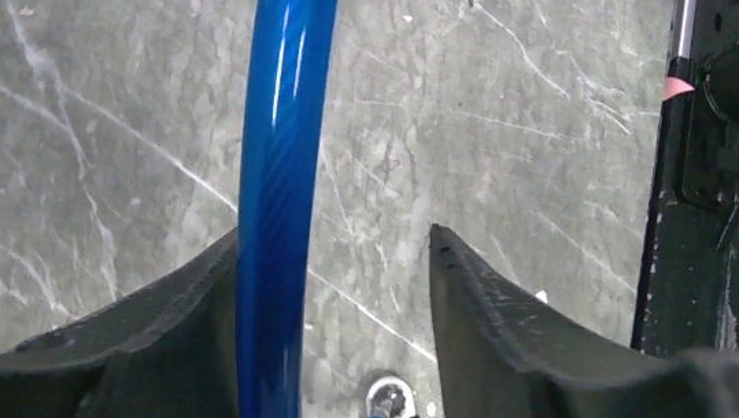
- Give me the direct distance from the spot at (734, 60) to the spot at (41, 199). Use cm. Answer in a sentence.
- The distance is about 48.4 centimetres.
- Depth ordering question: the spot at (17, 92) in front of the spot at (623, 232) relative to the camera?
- yes
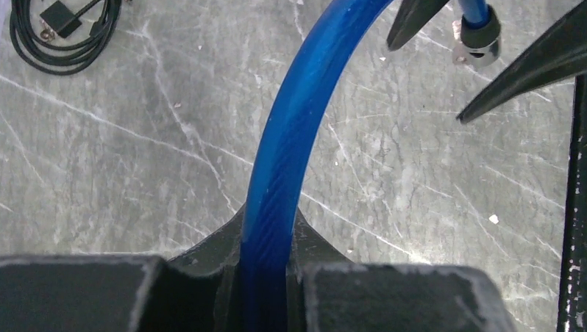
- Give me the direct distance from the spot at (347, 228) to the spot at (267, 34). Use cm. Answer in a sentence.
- The distance is about 24.9 centimetres.
